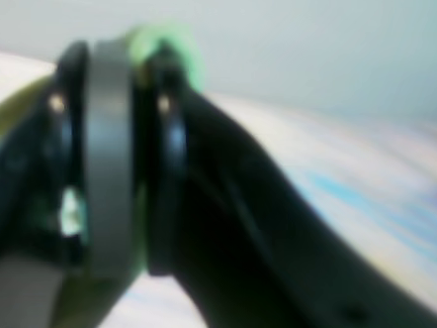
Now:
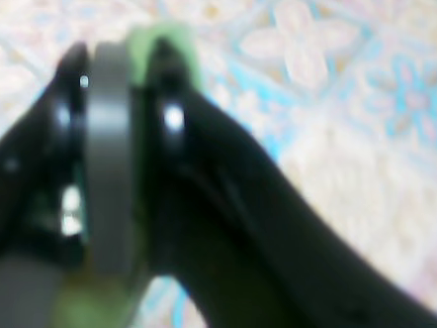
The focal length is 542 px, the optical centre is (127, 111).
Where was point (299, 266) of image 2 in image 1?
on the gripper
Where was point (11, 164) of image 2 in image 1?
on the gripper
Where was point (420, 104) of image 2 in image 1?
out of view
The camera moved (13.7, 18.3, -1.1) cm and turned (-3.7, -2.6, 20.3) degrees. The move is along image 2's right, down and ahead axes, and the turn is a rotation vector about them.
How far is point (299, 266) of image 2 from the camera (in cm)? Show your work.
Same point in image 1: it moves with the camera, so can't triangulate
Estimated depth ≈ 6.4 cm
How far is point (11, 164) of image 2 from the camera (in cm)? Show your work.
Same point in image 1: it moves with the camera, so can't triangulate
Estimated depth ≈ 8.4 cm
